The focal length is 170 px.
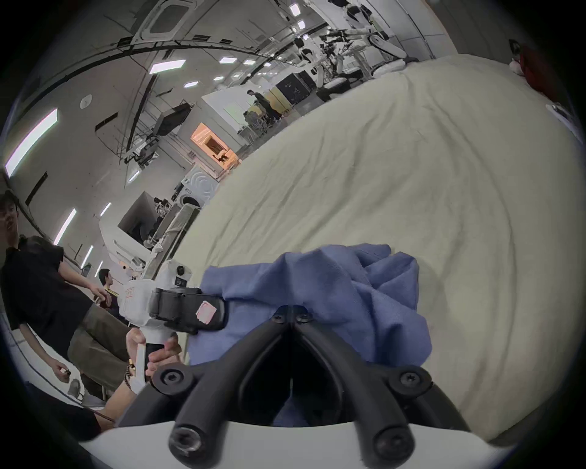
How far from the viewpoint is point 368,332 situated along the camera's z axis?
0.293ft

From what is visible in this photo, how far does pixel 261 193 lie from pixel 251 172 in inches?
12.12

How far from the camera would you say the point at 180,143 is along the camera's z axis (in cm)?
601.9

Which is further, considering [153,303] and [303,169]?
[303,169]

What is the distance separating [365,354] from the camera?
0.086 metres

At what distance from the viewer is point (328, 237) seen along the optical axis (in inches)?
7.89

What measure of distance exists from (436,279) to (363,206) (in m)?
0.115

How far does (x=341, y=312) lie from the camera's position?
99 millimetres

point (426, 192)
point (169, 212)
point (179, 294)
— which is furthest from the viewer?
point (169, 212)

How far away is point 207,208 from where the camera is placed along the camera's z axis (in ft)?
3.068

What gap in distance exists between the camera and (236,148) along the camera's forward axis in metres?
6.451

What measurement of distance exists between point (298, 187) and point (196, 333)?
0.287 m

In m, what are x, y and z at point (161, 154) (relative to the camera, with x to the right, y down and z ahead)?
(-5.909, -3.578, 5.745)

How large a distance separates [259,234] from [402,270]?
24.9cm

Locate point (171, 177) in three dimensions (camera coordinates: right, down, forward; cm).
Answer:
(-530.7, -251.5, 609.9)

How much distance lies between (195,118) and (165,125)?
1369mm

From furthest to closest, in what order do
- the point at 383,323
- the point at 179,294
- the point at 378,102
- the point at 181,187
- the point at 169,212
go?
the point at 169,212, the point at 181,187, the point at 378,102, the point at 179,294, the point at 383,323

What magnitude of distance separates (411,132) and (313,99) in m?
6.034

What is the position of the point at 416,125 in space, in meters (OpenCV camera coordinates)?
(0.206, -0.183, 0.202)

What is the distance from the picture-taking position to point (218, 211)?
0.667 meters

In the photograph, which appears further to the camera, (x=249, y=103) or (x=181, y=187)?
(x=249, y=103)

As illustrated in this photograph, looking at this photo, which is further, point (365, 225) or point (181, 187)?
point (181, 187)

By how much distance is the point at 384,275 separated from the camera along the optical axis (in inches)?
4.47
